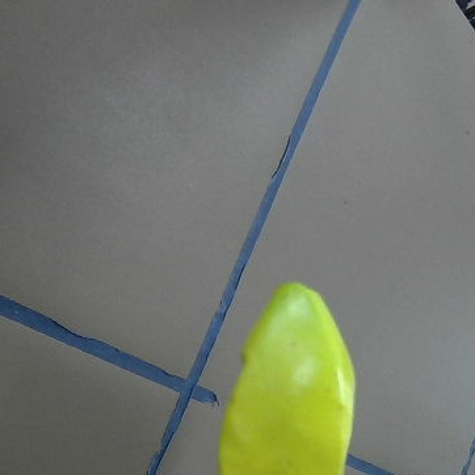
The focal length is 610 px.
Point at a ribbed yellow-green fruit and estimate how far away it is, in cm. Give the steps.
Location: (288, 427)
Endpoints: (220, 453), (344, 467)
Apparent span = sqrt((344 - 220)^2 + (467 - 453)^2) = 125 px
Physical span: about 2.9 cm
Depth = focal length * physical span / apparent span = 610 * 2.9 / 125 = 14.2 cm
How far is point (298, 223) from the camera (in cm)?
46.0
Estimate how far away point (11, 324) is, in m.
0.343
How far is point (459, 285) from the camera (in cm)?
60.2
